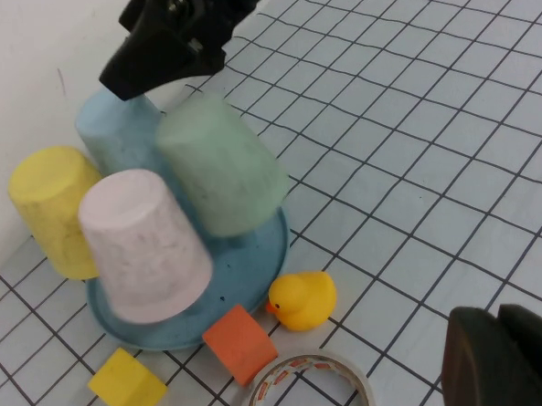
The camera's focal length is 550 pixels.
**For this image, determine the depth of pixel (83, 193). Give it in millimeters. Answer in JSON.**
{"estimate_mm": 391}

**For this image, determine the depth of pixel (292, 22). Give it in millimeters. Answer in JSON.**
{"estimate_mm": 727}

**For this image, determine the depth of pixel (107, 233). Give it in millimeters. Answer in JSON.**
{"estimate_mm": 345}

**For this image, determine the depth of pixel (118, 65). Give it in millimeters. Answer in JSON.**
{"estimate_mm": 346}

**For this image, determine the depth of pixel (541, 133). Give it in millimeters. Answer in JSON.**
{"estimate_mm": 498}

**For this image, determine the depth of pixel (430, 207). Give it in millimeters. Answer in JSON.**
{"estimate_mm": 474}

